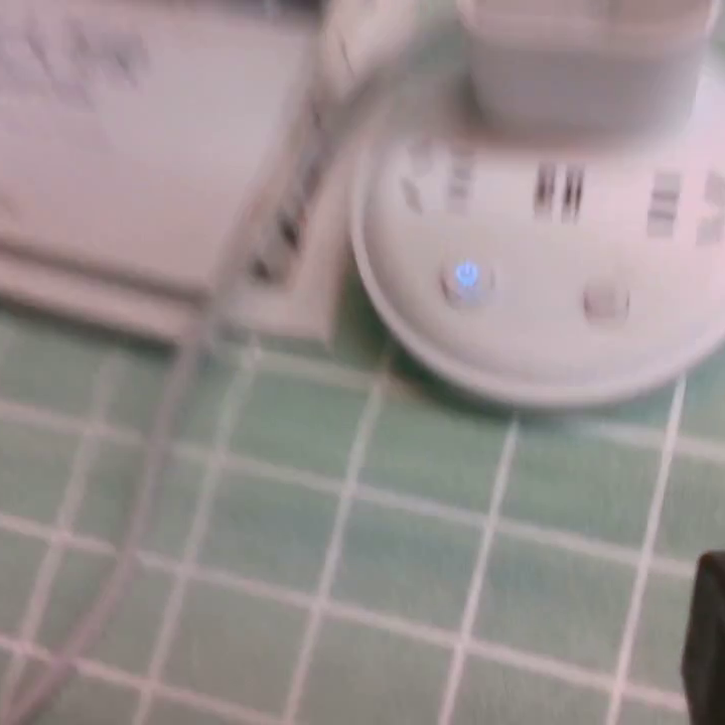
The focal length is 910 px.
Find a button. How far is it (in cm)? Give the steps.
Location: (466, 278)
Edge pixels: (442, 282), (493, 282)
Size in pixels = 493 - 442 = 51 px
Actual size ≈ 1.6 cm
Distance from the camera = focal length · actual size / size in pixels = 910 · 1.6 / 51 = 28.5 cm
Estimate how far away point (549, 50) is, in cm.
25.2
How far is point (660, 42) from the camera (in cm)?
23.9
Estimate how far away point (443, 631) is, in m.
0.287
